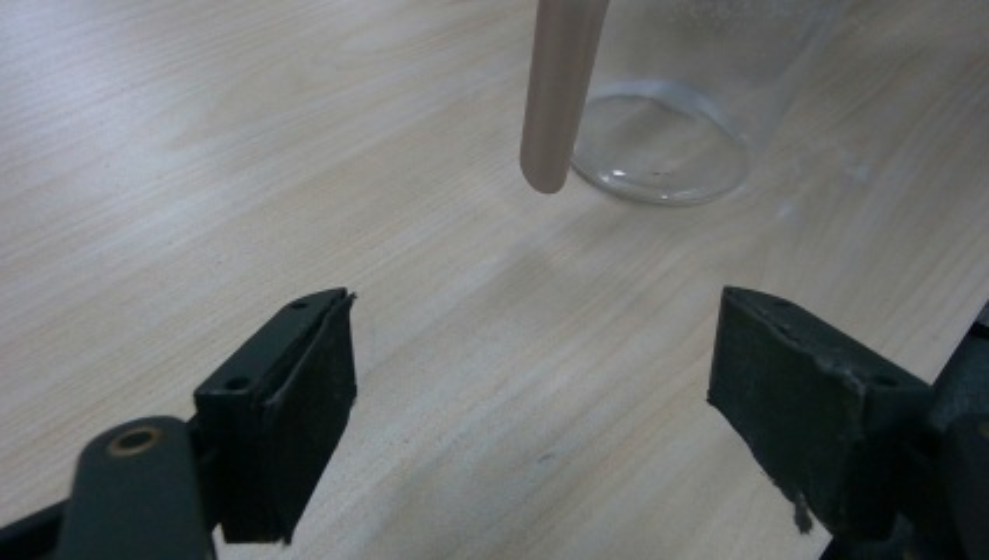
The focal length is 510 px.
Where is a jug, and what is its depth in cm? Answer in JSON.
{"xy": [675, 124], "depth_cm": 20.3}
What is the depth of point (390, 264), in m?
0.168
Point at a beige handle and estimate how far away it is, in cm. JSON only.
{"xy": [558, 78], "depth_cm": 12.8}
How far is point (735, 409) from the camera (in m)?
0.087
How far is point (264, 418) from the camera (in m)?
0.064
